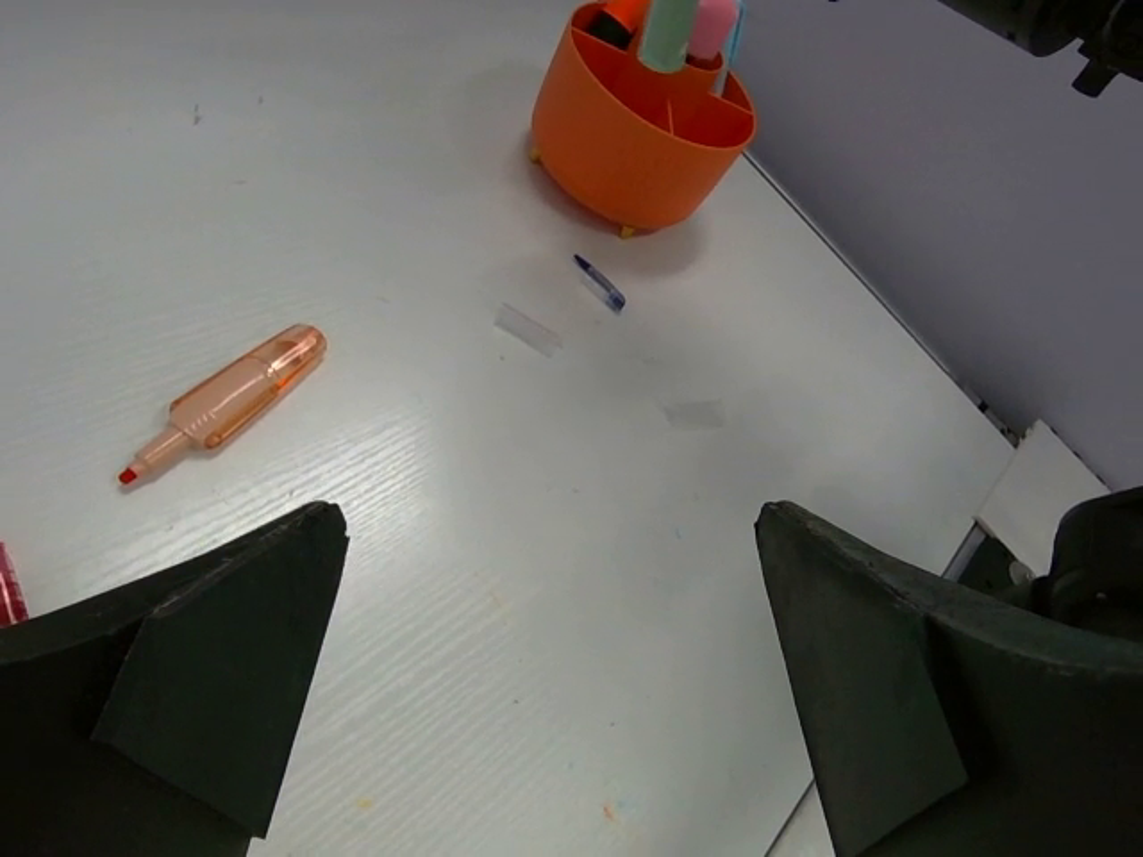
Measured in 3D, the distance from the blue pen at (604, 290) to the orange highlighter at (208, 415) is twenty-seven centimetres.
